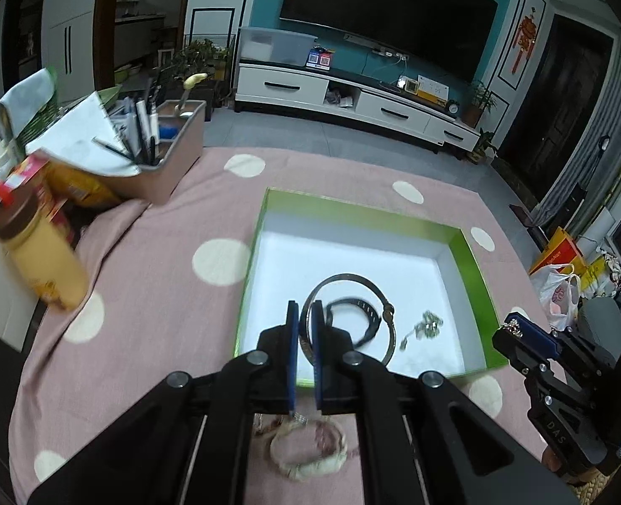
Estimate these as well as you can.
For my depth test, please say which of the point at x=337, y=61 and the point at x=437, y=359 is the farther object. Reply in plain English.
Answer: My answer is the point at x=337, y=61.
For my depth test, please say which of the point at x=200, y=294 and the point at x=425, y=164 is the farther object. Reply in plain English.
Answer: My answer is the point at x=425, y=164.
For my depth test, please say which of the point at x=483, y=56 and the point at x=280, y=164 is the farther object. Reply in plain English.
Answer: My answer is the point at x=483, y=56.
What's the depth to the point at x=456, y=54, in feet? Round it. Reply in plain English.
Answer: It's roughly 5 feet from the lens.
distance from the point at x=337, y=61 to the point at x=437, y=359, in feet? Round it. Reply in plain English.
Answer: Straight line: 7 feet.
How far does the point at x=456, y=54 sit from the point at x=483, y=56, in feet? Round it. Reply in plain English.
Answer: About 1 foot apart.
